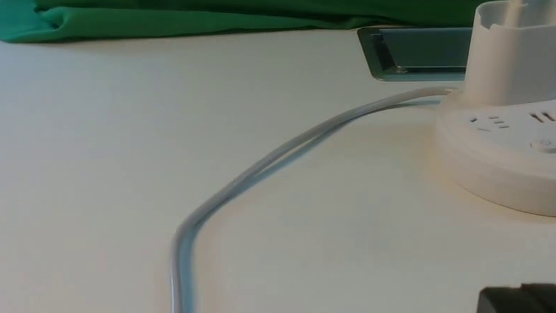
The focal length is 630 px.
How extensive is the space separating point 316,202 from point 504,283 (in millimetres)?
113

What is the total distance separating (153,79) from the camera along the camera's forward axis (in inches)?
19.78

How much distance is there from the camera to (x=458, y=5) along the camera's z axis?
0.573 meters

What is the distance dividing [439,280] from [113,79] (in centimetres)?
30.4

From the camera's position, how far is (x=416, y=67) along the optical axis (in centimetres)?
51.3

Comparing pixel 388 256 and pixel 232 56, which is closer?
pixel 388 256

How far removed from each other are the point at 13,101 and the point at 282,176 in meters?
0.222

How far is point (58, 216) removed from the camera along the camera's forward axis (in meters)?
0.369

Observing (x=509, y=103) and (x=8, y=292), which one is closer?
(x=8, y=292)

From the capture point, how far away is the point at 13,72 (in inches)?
20.30

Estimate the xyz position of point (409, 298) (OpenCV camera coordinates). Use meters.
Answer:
(0.065, 0.071, 0.315)

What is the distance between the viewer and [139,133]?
0.440m

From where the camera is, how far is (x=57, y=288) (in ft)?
1.060

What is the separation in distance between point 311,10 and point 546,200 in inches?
11.60

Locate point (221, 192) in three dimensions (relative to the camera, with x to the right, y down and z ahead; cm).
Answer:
(-3.4, 2.2, 38.4)

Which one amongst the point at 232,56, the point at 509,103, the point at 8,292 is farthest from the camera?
the point at 232,56

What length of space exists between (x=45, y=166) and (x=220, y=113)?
125 millimetres

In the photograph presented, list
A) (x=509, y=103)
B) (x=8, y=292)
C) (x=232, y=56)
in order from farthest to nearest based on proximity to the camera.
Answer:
(x=232, y=56) → (x=509, y=103) → (x=8, y=292)

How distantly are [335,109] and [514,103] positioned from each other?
0.410 feet

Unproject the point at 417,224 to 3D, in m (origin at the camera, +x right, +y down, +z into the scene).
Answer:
(0.079, 0.039, 0.359)

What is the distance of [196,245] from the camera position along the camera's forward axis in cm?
34.7

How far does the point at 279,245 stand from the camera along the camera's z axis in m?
0.346

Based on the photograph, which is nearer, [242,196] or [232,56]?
[242,196]
